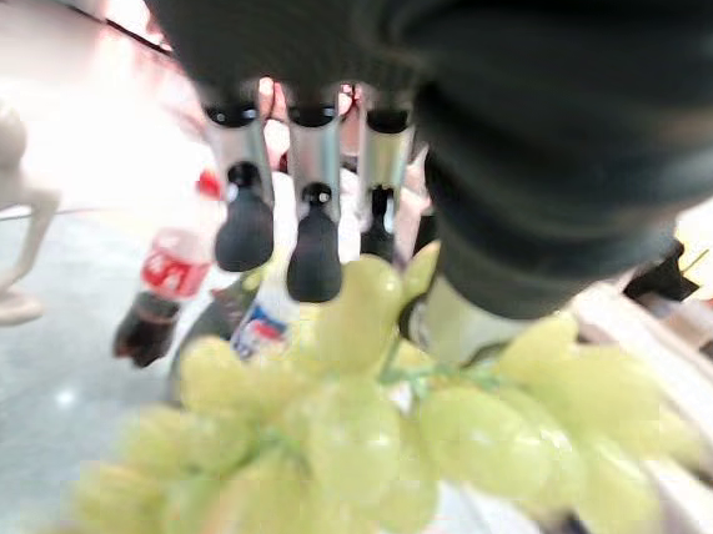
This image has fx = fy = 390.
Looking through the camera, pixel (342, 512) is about 3.5 inches away.
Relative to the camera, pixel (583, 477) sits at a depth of 3.5 inches.
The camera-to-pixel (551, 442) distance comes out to 3.4 inches.
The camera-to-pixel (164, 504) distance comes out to 3.9 inches.
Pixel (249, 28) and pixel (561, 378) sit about 4.1 inches from each other.
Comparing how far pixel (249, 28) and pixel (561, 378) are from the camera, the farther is pixel (561, 378).
